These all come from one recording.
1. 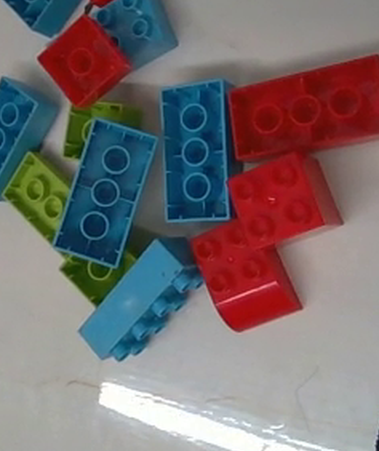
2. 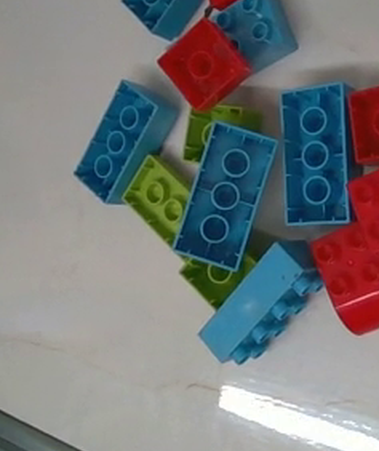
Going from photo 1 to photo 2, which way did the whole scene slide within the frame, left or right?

right

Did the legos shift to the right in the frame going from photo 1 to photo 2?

yes

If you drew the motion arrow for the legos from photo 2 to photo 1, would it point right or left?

left

